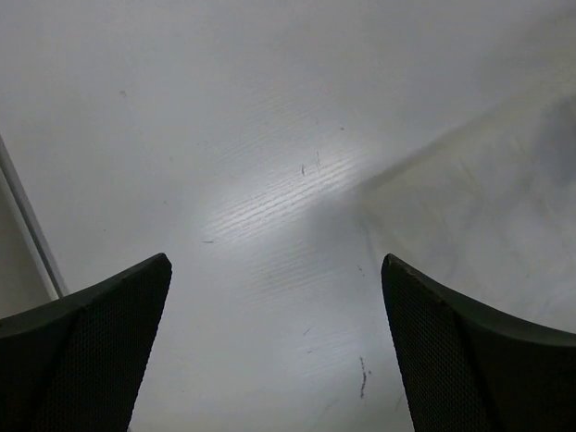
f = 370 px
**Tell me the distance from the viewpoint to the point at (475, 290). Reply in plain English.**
Looks like 30.7 cm.

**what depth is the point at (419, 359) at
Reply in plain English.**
Estimated at 10.3 cm.

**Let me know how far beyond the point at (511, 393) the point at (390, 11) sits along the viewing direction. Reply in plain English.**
The point at (390, 11) sits 23.7 cm further back.

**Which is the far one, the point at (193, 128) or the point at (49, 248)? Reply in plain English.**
The point at (49, 248) sits farther back.

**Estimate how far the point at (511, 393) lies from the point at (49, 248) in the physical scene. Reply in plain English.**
I'd say 45.4 cm.

